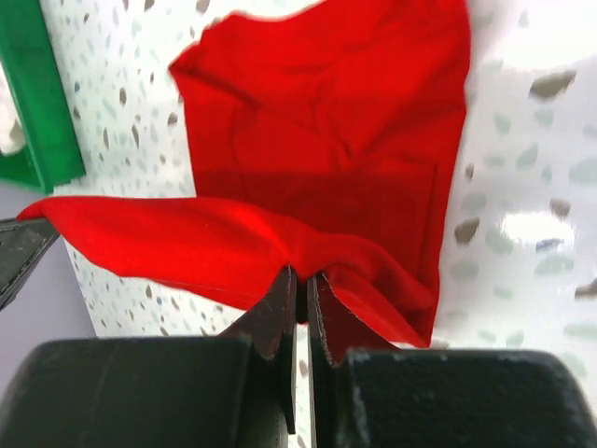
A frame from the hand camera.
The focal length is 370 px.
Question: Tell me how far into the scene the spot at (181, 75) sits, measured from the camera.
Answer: The range from the camera to the spot at (181, 75) is 32.8 centimetres.

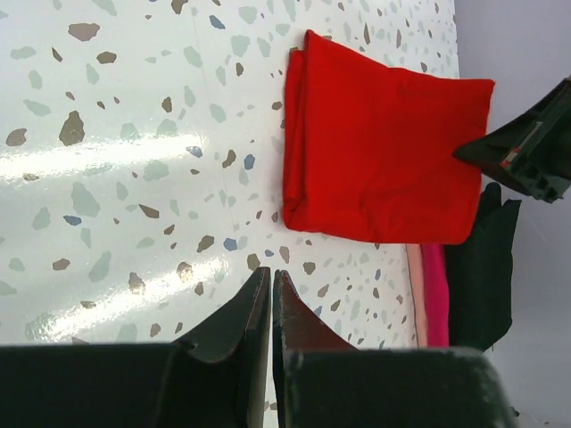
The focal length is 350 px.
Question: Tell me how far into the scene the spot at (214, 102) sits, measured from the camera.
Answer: The range from the camera to the spot at (214, 102) is 31.1 centimetres.

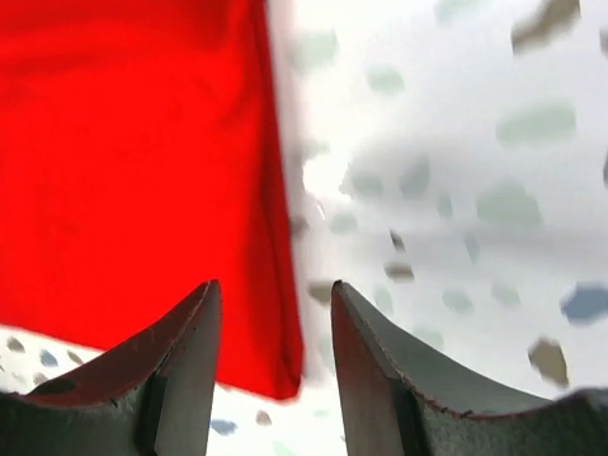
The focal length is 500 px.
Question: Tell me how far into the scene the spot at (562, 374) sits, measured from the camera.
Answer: The range from the camera to the spot at (562, 374) is 17.4 centimetres.

